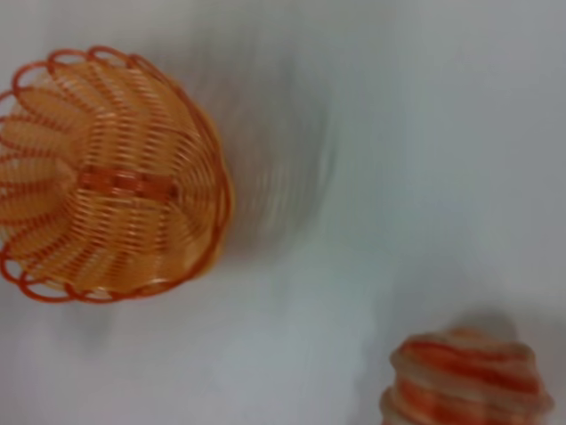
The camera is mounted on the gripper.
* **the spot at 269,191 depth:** 28.7 cm
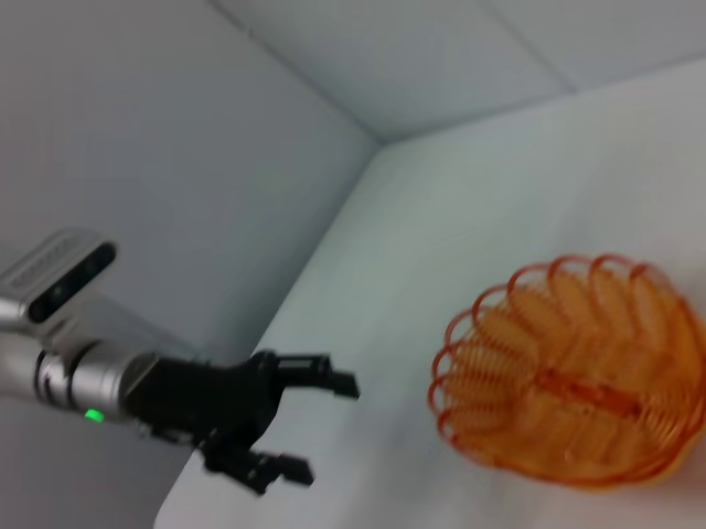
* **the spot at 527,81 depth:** 60.1 cm
